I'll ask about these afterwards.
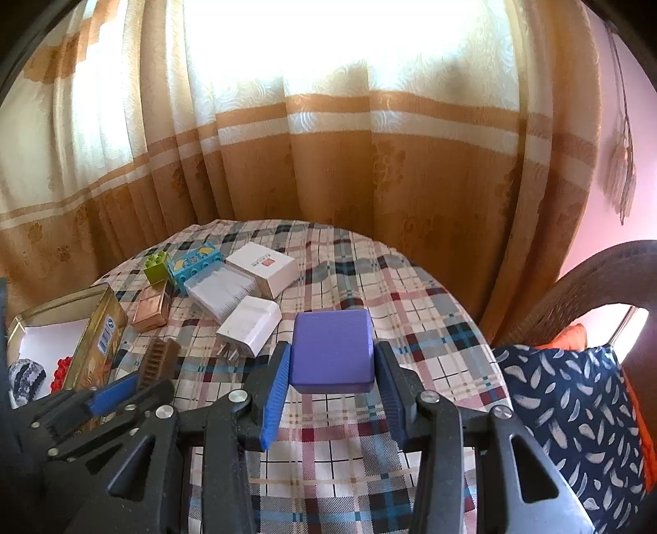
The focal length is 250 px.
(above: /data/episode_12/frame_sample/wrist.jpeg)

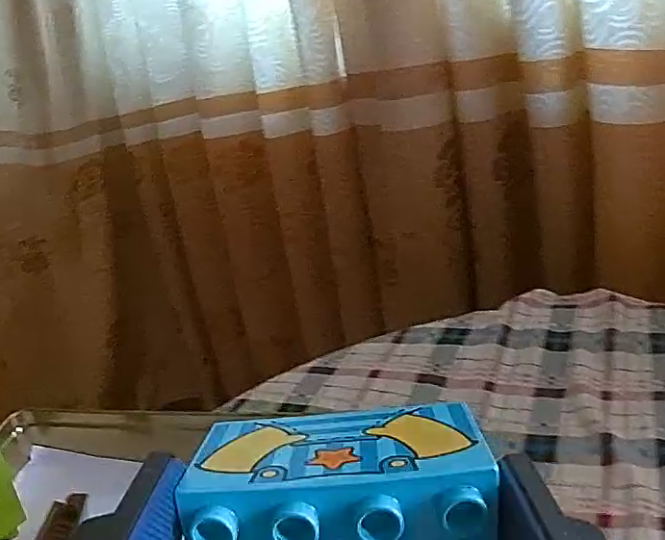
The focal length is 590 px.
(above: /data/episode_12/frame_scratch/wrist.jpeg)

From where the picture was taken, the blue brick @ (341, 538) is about 102 millimetres away.
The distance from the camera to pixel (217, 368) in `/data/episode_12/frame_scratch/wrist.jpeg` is 1239 millimetres.
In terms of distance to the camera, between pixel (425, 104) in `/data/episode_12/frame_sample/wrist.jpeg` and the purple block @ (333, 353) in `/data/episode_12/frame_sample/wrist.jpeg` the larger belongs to pixel (425, 104) in `/data/episode_12/frame_sample/wrist.jpeg`.
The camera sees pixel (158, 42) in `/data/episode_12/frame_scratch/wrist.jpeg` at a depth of 963 millimetres.
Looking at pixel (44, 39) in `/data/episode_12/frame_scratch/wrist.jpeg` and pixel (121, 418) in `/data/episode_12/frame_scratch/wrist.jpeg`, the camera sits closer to pixel (121, 418) in `/data/episode_12/frame_scratch/wrist.jpeg`.
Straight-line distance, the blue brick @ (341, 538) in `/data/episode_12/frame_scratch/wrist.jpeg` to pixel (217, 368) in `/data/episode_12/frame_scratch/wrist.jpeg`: 1175 millimetres.
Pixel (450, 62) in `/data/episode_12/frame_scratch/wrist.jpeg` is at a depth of 575 millimetres.
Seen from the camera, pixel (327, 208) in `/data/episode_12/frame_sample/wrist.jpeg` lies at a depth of 424 millimetres.
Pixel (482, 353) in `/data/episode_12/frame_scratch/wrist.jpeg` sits 403 millimetres from the camera.
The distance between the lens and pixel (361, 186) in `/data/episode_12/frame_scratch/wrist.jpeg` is 735 millimetres.
